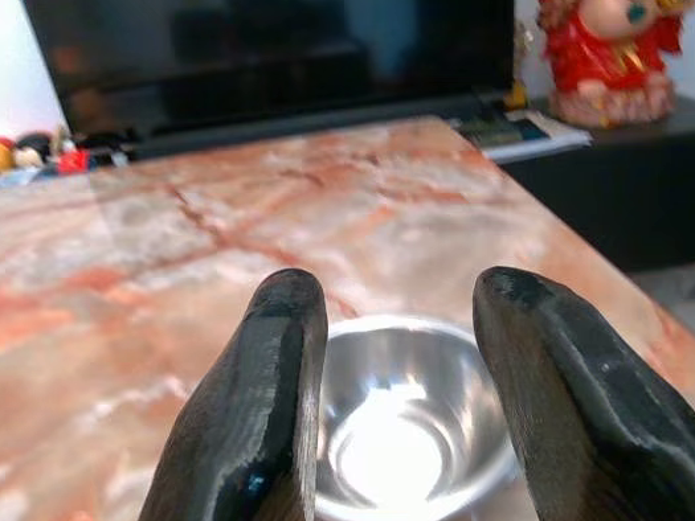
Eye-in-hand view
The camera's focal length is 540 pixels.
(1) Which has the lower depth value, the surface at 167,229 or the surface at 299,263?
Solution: The surface at 299,263.
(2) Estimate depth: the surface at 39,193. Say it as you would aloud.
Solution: Seventy-six centimetres.
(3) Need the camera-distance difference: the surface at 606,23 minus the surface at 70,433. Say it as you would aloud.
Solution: Eighty-four centimetres.
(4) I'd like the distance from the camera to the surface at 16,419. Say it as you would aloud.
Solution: Thirty-two centimetres.
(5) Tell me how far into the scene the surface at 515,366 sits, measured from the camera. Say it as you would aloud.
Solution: Eight centimetres.
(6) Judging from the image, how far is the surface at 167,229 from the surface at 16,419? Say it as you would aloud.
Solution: Twenty-seven centimetres.
